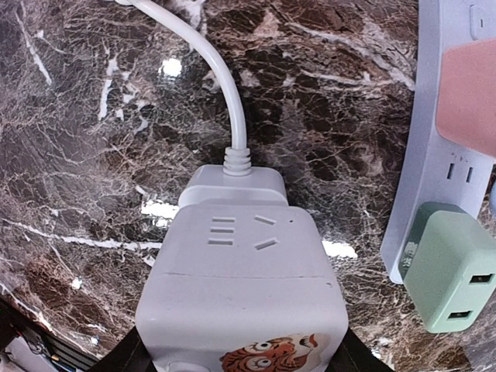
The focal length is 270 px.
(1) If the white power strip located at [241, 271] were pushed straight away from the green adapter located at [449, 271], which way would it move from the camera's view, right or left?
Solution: left
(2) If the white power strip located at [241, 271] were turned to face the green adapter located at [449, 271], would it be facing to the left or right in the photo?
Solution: right
